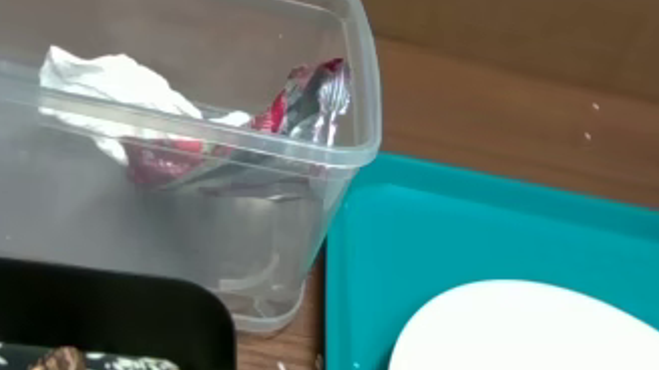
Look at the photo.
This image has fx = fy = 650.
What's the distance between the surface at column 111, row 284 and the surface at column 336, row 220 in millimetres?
151 millimetres.

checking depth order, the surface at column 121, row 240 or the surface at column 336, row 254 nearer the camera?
The surface at column 121, row 240.

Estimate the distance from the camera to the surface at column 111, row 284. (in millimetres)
249 millimetres.

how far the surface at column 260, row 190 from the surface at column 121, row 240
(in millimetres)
67 millimetres.

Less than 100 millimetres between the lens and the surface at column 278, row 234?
No.

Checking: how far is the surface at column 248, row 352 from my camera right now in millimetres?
292 millimetres.

